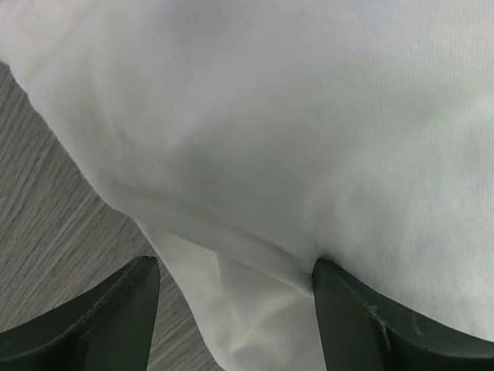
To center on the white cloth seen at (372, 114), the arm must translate right.
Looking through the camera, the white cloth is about 131mm away.
